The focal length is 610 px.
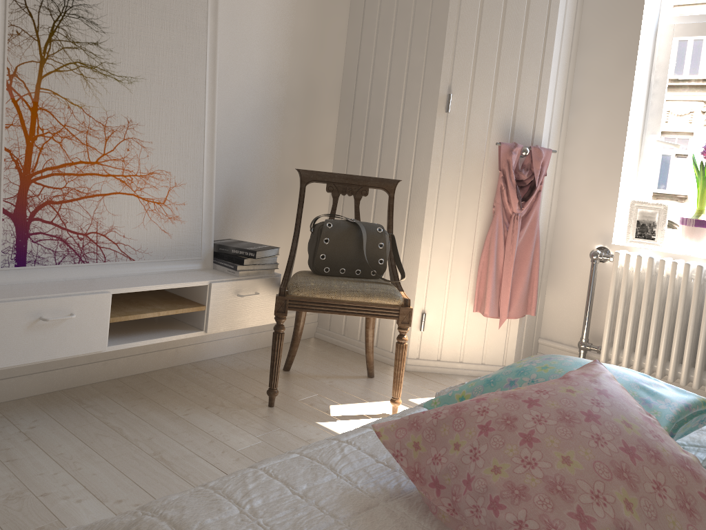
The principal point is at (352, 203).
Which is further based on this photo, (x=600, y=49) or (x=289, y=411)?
(x=600, y=49)

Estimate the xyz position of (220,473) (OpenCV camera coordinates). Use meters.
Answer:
(-0.39, 0.78, 1.77)

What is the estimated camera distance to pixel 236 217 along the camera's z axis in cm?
277

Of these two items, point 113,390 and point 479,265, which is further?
point 479,265

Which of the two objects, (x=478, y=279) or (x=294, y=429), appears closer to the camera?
(x=294, y=429)

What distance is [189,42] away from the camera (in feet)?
7.91

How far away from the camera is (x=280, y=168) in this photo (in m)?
2.94

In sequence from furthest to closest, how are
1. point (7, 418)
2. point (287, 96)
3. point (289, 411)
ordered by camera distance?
point (287, 96) → point (289, 411) → point (7, 418)

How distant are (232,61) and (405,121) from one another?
0.85 metres

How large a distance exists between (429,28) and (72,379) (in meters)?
2.12

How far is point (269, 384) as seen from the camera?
228cm

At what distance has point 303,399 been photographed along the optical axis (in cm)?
239

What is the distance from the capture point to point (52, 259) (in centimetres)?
201

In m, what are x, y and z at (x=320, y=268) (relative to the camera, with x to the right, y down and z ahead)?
(-0.13, 0.26, 2.40)

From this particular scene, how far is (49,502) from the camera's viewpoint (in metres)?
1.54

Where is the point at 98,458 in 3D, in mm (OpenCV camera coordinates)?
(-743, 745, 1780)

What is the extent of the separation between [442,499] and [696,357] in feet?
7.89

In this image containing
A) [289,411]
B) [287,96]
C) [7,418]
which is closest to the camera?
[7,418]

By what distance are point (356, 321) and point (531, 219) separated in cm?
100

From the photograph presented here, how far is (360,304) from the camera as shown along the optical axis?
90.5 inches

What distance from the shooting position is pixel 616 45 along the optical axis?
2932mm

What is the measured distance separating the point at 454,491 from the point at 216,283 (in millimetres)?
1704

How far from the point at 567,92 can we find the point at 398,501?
8.60 feet
